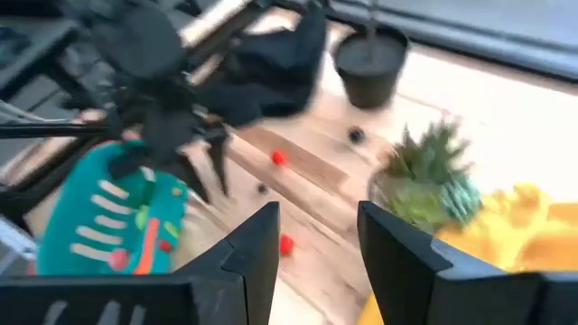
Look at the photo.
Is the red ball at (287, 243) left or right of the robot hand?
Left
Is the red ball at (287, 243) higher or lower than the gripper's aim point in the wrist camera, and by what distance?
Down 18.7 centimetres
Approach-axis distance from fingertips to the red ball at (287, 243), please.
24.0 centimetres
